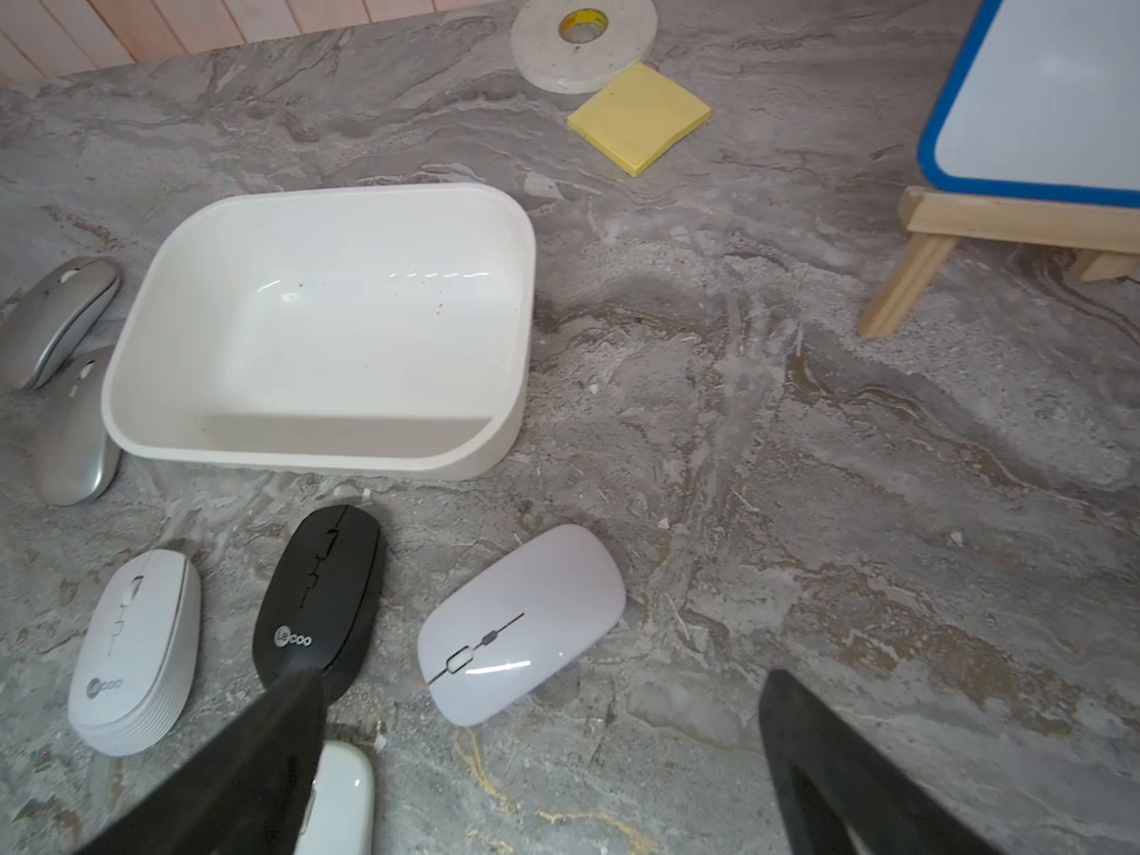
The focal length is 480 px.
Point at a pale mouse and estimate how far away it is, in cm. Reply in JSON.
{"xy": [521, 622], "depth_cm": 23.9}
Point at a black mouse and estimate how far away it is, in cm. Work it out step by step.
Pixel: (321, 592)
Endpoints: (267, 587), (378, 613)
Size in the image = √((378 - 267)² + (613 - 587)²) = 114 px
Real size ≈ 6.0 cm
Depth = focal length × real size / size in the image = 480 × 6.0 / 114 = 25.3 cm
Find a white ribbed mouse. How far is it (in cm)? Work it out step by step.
Pixel: (136, 650)
Endpoints: (85, 637), (194, 668)
Size in the image = √((194 - 85)² + (668 - 637)²) = 113 px
Real size ≈ 6.3 cm
Depth = focal length × real size / size in the image = 480 × 6.3 / 113 = 26.8 cm
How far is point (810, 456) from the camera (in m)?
0.268
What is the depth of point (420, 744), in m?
0.249
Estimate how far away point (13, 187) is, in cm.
49.0
